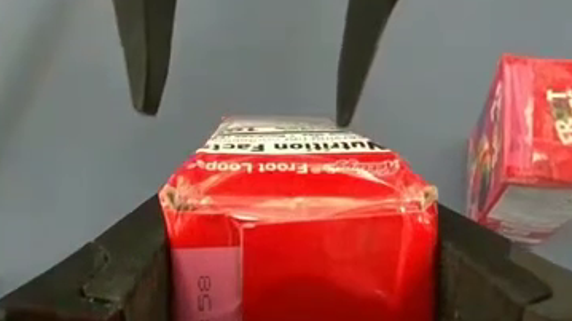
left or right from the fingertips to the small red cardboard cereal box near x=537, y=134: right
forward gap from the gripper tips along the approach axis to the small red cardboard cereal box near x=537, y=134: 12.4 centimetres
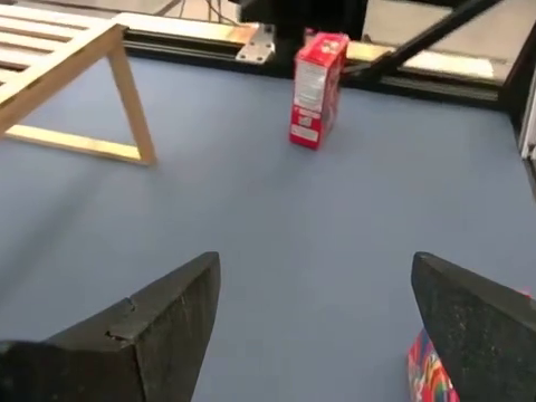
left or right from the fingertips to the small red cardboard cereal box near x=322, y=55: right
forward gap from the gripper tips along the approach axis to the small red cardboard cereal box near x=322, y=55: 34.0 centimetres
